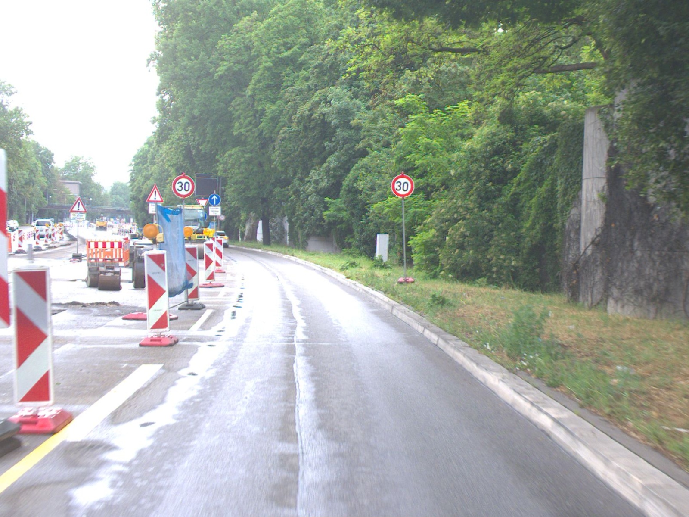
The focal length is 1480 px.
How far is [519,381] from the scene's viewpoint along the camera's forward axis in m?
14.1

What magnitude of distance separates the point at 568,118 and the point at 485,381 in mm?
27956

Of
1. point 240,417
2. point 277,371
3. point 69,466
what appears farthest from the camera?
point 277,371

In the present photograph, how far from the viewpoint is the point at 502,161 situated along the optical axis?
42.4 meters

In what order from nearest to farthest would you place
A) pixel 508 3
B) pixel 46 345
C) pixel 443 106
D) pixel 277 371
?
pixel 46 345 → pixel 277 371 → pixel 508 3 → pixel 443 106

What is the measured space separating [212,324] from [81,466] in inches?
566

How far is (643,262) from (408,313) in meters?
4.32

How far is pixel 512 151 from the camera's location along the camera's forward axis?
4256cm

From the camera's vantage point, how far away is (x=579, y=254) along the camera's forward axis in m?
36.4

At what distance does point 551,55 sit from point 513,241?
17.2ft

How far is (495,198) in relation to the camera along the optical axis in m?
42.6

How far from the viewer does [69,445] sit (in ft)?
35.1

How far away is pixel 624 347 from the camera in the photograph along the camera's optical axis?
16588 millimetres

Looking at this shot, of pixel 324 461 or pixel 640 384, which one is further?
pixel 640 384

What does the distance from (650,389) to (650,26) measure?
8401 mm

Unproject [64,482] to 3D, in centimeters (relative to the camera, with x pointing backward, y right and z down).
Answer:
(-934, -177, 141)

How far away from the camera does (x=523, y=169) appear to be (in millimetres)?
41458

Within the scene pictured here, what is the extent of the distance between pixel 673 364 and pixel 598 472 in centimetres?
513

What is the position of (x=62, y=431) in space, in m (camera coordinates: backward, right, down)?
(-10.85, -2.07, 1.26)

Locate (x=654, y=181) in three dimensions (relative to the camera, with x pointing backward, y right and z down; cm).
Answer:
(-2141, 451, -111)

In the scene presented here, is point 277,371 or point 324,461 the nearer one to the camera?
point 324,461

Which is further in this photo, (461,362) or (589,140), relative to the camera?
(589,140)

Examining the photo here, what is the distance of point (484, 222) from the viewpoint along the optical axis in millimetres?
41071
